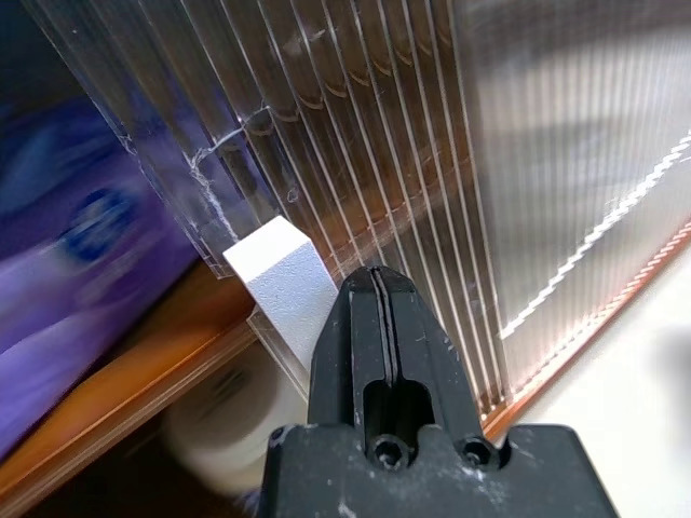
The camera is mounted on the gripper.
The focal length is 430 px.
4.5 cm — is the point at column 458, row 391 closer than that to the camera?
No

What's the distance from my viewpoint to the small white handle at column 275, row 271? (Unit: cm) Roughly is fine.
Approx. 10 cm

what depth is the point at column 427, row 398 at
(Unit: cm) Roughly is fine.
Approx. 7 cm

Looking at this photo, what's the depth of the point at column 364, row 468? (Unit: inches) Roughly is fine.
Approx. 2 in

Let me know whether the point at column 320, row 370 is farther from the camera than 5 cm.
Yes

